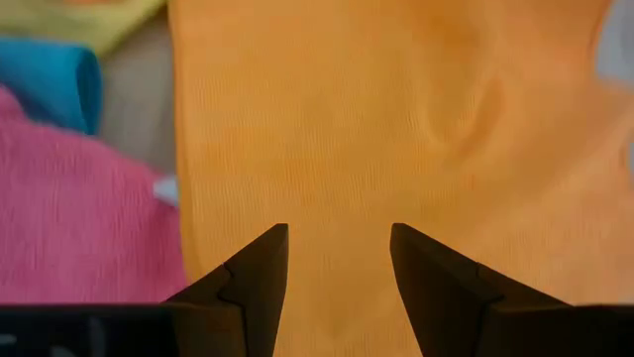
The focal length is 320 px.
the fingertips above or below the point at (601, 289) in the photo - Above.
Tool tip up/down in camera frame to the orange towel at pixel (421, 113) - Up.
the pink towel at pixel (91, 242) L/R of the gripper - Left.
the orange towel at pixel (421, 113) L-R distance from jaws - Right by 6 centimetres.
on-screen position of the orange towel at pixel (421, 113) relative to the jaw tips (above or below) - Above.
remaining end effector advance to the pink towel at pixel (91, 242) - 3 centimetres.
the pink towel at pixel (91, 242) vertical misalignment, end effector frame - Down by 2 centimetres.
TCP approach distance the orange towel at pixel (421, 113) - 11 centimetres.
